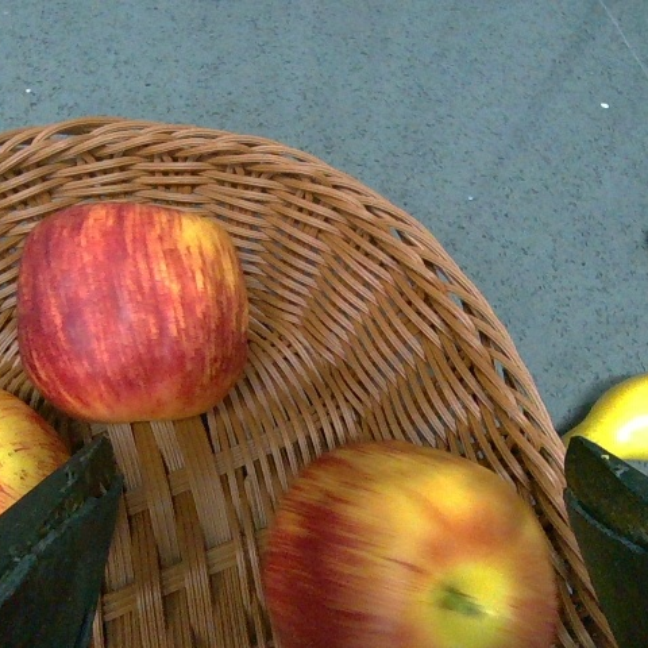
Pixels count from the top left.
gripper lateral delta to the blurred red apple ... right by 19 millimeters
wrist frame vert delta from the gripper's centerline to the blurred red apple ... down by 32 millimeters
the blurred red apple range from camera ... 118 millimeters
